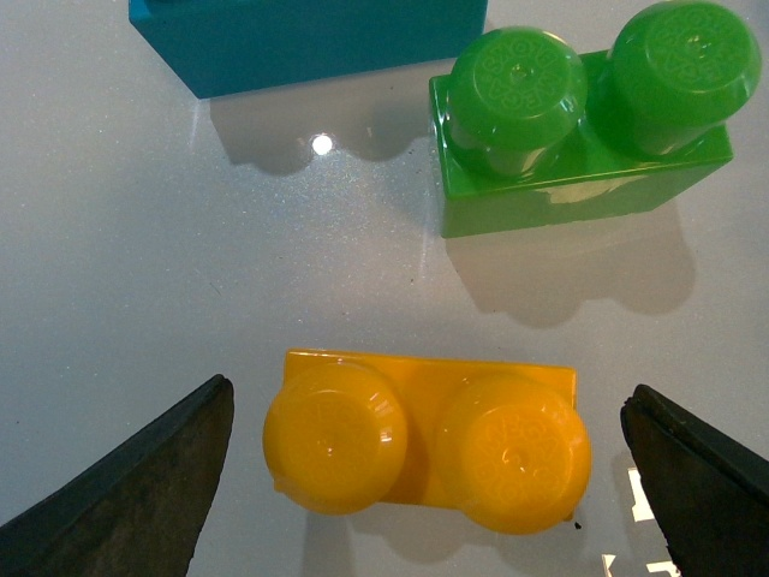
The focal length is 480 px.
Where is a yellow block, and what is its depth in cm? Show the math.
Pixel: (484, 439)
Edges: (265, 428), (591, 454)
Apparent size = sqrt((591 - 265)^2 + (454 - 428)^2) = 327 px
Real size ≈ 5.5 cm
Distance from the camera = focal length * real size / apparent size = 480 * 5.5 / 327 = 8.1 cm
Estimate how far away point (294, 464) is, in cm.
8.0
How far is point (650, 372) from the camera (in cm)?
13.8
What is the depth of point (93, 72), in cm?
17.2
